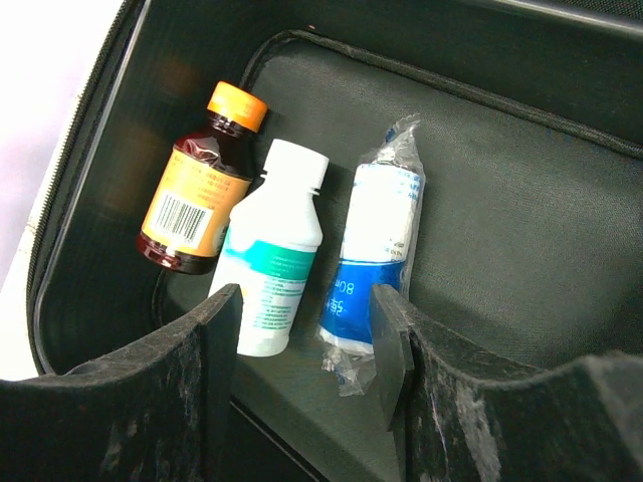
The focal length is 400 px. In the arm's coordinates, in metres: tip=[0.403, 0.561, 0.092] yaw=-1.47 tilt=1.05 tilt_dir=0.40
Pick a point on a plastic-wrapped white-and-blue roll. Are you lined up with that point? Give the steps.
Plastic-wrapped white-and-blue roll: pixel (374, 240)
Going straight down, the gripper lands at: (335, 289)
Gap right in the picture ≈ 0.018 m
Gap up in the picture ≈ 0.020 m
Picture right, in the arm's axes = (cos(yaw), sin(yaw)) = (cos(-1.47), sin(-1.47)) = (0.101, -0.995)
Picture up, in the arm's axes = (-sin(yaw), cos(yaw)) = (0.995, 0.101)
Move = gap right × picture right + gap up × picture up = 0.018 × (0.101, -0.995) + 0.020 × (0.995, 0.101) = (0.022, -0.016) m
Goal = tip + move = (0.403, 0.561) + (0.022, -0.016) = (0.425, 0.545) m
Distance to move = √(0.022² + (-0.016)²) = 0.027 m
Lined up (within 0.02 m)? 0.027 ≥ 0.02, so no
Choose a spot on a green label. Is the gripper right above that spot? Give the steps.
Green label: pixel (274, 253)
Going straight down, the gripper lands at: (335, 289)
Gap right in the picture ≈ -0.024 m
Gap up in the picture ≈ 0.015 m
Picture right, in the arm's axes = (cos(yaw), sin(yaw)) = (cos(-1.47), sin(-1.47)) = (0.101, -0.995)
Picture up, in the arm's axes = (-sin(yaw), cos(yaw)) = (0.995, 0.101)
Move = gap right × picture right + gap up × picture up = -0.024 × (0.101, -0.995) + 0.015 × (0.995, 0.101) = (0.013, 0.025) m
Goal = tip + move = (0.403, 0.561) + (0.013, 0.025) = (0.416, 0.586) m
Distance to move = √(0.013² + 0.025²) = 0.028 m
Lined up (within 0.02 m)? 0.028 ≥ 0.02, so no
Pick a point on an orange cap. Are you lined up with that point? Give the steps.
Orange cap: pixel (238, 105)
Going straight down, the gripper lands at: (335, 289)
Gap right in the picture ≈ -0.049 m
Gap up in the picture ≈ 0.091 m
Picture right, in the arm's axes = (cos(yaw), sin(yaw)) = (cos(-1.47), sin(-1.47)) = (0.101, -0.995)
Picture up, in the arm's axes = (-sin(yaw), cos(yaw)) = (0.995, 0.101)
Move = gap right × picture right + gap up × picture up = -0.049 × (0.101, -0.995) + 0.091 × (0.995, 0.101) = (0.086, 0.058) m
Goal = tip + move = (0.403, 0.561) + (0.086, 0.058) = (0.489, 0.619) m
Distance to move = √(0.086² + 0.058²) = 0.104 m
Lined up (within 0.02 m)? 0.104 ≥ 0.02, so no
